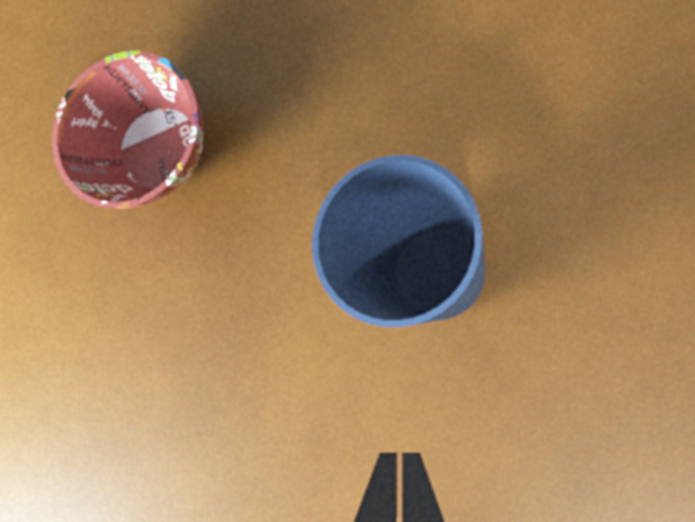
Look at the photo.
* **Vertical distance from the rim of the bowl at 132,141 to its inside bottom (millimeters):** 40
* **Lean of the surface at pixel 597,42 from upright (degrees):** 90
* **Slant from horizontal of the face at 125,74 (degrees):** 69
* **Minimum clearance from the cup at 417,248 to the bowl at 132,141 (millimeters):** 119
